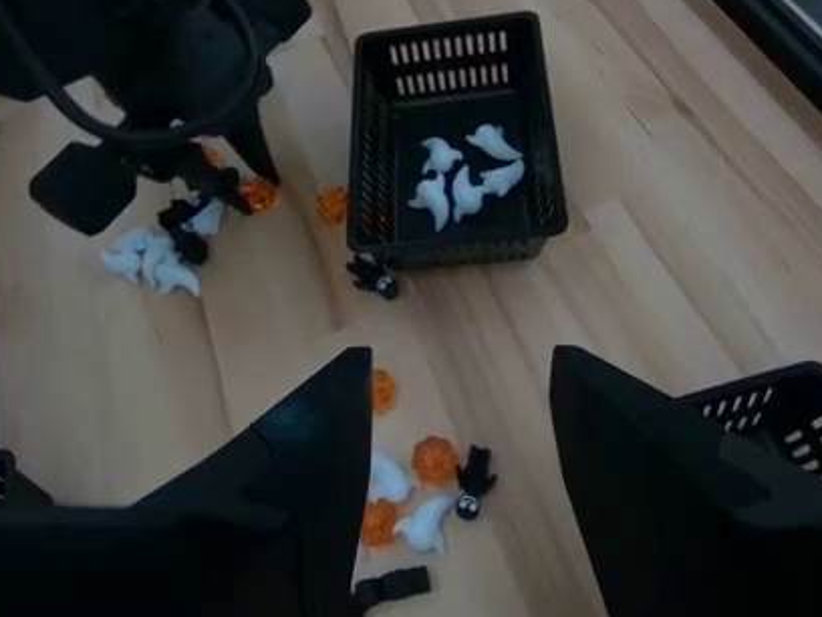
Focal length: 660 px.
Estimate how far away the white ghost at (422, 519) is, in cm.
30.4
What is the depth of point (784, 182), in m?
0.37
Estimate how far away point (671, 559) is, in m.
0.07
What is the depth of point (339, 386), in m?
0.09
